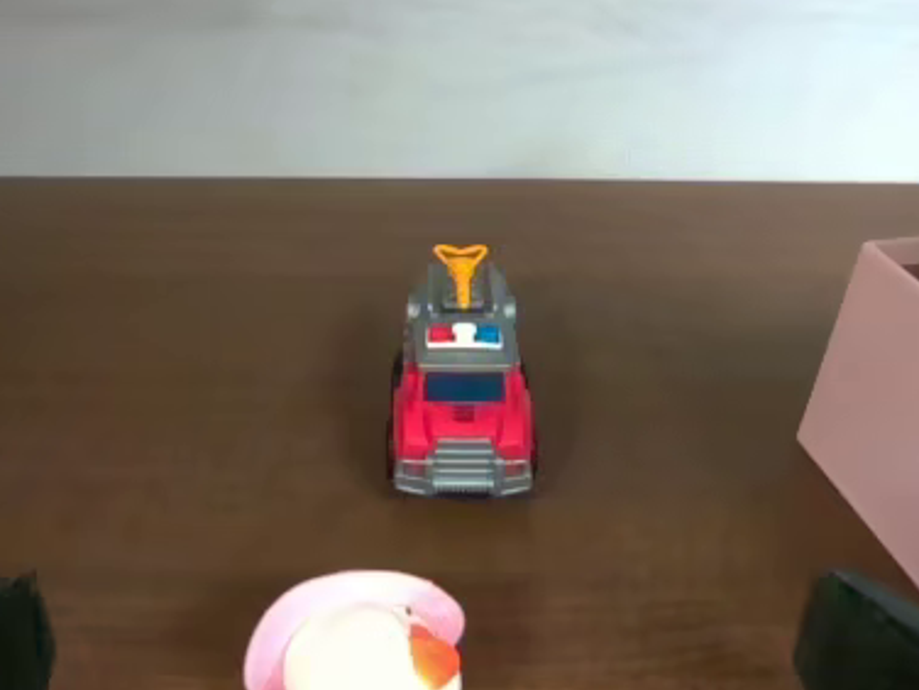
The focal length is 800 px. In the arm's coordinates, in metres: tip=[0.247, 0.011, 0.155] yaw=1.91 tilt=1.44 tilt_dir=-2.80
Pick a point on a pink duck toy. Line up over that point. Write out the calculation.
Pink duck toy: at (355, 659)
Where the gripper would land: below the picture
Gap right in the picture ≈ -0.021 m
Gap up in the picture ≈ 0.078 m
Picture right, in the arm's axes = (cos(yaw), sin(yaw)) = (cos(1.91), sin(1.91)) = (-0.333, 0.943)
Picture up, in the arm's axes = (-sin(yaw), cos(yaw)) = (-0.943, -0.333)
Move = gap right * picture right + gap up * picture up = -0.021 * (-0.333, 0.943) + 0.078 * (-0.943, -0.333) = (-0.067, -0.046) m
Goal = tip + move = (0.247, 0.011) + (-0.067, -0.046) = (0.180, -0.035) m
Length of the move = sqrt((-0.067)^2 + (-0.046)^2) = 0.081 m
Lined up before moving (within 0.02 m)? 0.081 >= 0.02, so no
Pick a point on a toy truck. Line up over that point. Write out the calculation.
Toy truck: at (463, 429)
Where the gripper would land: below the picture
Gap right in the picture ≈ 0.014 m
Gap up in the picture ≈ 0.188 m
Picture right, in the arm's axes = (cos(yaw), sin(yaw)) = (cos(1.91), sin(1.91)) = (-0.333, 0.943)
Picture up, in the arm's axes = (-sin(yaw), cos(yaw)) = (-0.943, -0.333)
Move = gap right * picture right + gap up * picture up = 0.014 * (-0.333, 0.943) + 0.188 * (-0.943, -0.333) = (-0.182, -0.049) m
Goal = tip + move = (0.247, 0.011) + (-0.182, -0.049) = (0.065, -0.038) m
Length of the move = sqrt((-0.182)^2 + (-0.049)^2) = 0.188 m
Lined up before moving (within 0.02 m)? 0.188 >= 0.02, so no
